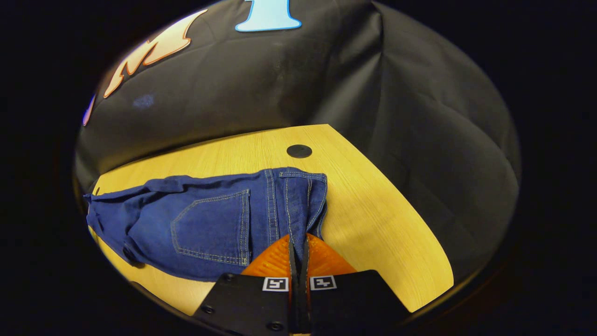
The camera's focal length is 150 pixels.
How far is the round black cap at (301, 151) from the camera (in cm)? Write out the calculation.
True span ≈ 5.9 cm
Edges: (286, 151), (312, 151)
Span in pixels = 312 - 286 = 26 px
Distance from the camera = focal length * true span / span in pixels = 150 * 5.9 / 26 = 34.0 cm
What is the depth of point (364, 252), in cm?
15.7
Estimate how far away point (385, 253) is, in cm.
15.0
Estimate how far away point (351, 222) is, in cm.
19.7
